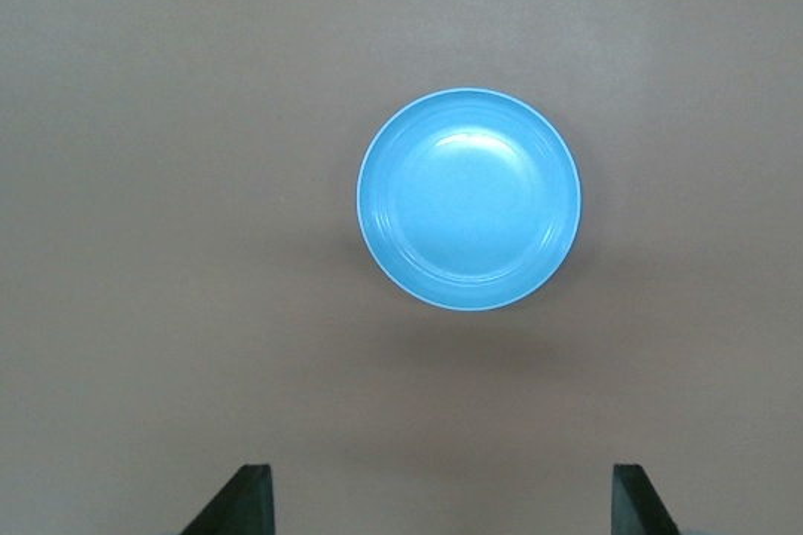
**Measured only along the gripper's pointing direction, how far away from the fingertips is the blue plate near (x=467, y=186)?
Options: 0.37 meters | 0.17 meters**
0.37 meters

